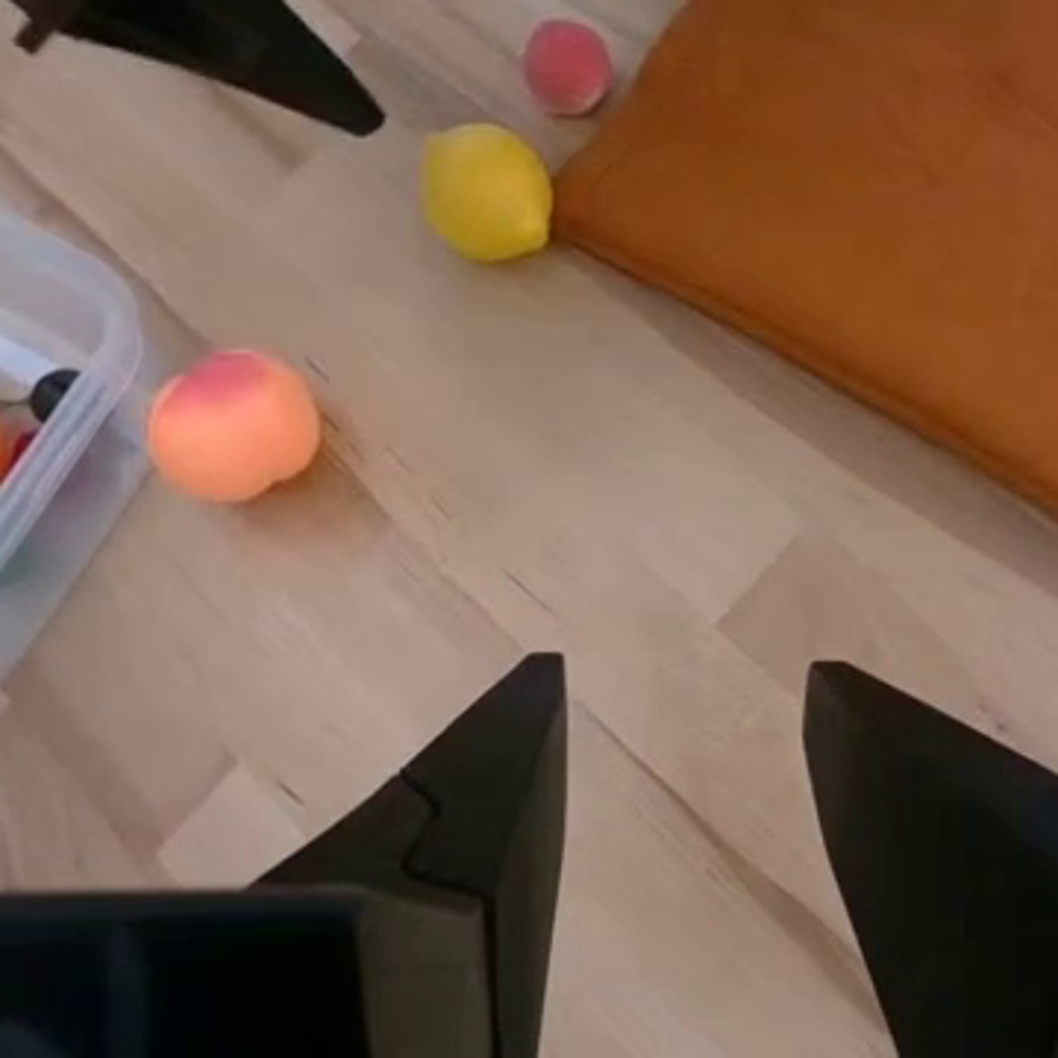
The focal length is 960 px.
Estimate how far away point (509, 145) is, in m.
0.327
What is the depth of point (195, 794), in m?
0.318
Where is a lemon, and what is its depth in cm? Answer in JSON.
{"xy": [486, 189], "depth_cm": 32.0}
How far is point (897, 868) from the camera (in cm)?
8.3
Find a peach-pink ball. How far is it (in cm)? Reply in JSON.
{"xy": [230, 412], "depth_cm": 30.2}
